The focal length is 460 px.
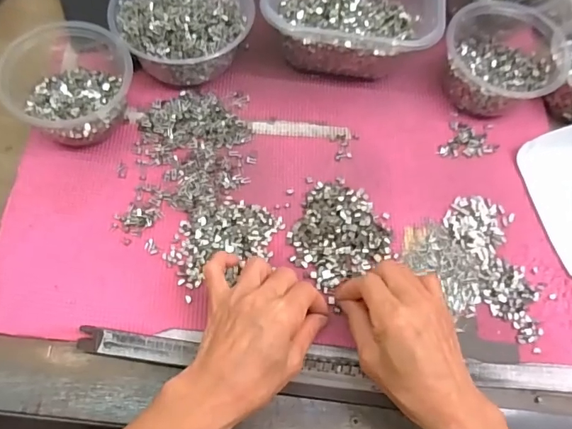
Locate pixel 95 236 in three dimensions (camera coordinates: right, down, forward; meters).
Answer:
(-0.172, 0.020, 0.401)

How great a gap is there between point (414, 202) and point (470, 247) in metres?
0.066

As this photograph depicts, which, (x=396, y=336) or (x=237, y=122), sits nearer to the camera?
(x=396, y=336)

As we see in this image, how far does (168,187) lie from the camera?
42.9 cm

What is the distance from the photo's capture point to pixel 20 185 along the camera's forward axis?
41.4 centimetres

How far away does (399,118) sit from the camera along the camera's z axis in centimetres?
49.6

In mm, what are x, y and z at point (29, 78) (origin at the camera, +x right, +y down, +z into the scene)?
(-240, -127, 424)

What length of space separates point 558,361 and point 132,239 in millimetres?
380

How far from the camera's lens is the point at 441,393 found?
0.307m

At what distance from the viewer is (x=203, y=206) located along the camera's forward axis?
42.0 cm

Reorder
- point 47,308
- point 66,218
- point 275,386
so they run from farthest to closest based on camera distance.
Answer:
point 66,218
point 47,308
point 275,386

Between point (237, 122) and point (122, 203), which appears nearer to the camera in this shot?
point (122, 203)

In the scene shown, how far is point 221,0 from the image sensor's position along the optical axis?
46.1 centimetres

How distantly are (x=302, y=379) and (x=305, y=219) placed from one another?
5.68 inches

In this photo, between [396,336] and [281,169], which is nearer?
[396,336]

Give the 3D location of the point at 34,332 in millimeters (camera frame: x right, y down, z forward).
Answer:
(-207, 97, 358)

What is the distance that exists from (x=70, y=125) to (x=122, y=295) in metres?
0.162

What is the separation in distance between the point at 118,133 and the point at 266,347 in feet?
0.892

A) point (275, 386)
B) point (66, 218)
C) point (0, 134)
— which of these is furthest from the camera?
point (0, 134)

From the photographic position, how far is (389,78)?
1.682 feet

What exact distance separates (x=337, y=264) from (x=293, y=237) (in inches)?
1.84

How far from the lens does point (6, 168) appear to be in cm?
43.7

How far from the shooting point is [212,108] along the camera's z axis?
466mm
